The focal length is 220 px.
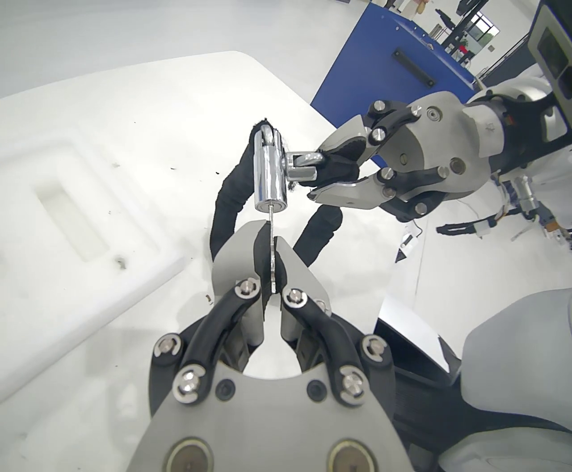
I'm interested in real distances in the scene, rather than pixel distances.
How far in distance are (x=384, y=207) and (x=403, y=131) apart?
0.052 meters

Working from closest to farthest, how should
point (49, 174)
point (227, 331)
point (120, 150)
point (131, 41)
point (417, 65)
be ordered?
point (227, 331)
point (49, 174)
point (120, 150)
point (417, 65)
point (131, 41)

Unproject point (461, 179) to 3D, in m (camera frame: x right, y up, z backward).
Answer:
(0.124, 0.040, -0.134)

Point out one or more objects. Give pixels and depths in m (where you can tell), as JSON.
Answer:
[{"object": "lock", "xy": [270, 171], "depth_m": 0.119}, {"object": "flat metal key", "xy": [271, 236]}]

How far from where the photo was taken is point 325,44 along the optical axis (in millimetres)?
2656

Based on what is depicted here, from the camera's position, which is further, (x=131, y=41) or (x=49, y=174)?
(x=131, y=41)

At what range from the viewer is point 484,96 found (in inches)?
5.84

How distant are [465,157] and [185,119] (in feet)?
1.240

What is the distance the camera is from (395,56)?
53.3 centimetres

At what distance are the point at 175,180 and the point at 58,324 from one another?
0.204 meters

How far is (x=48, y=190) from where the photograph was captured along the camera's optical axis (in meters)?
0.192

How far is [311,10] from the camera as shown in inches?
121.44

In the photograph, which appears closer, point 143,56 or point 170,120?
point 170,120

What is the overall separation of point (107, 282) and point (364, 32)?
2.687 feet

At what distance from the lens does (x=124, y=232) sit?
0.666 ft

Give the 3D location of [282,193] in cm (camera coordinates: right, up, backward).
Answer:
(0.5, 2.6, -11.9)

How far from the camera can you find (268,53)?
6.164 feet

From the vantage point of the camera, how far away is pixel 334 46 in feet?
9.082
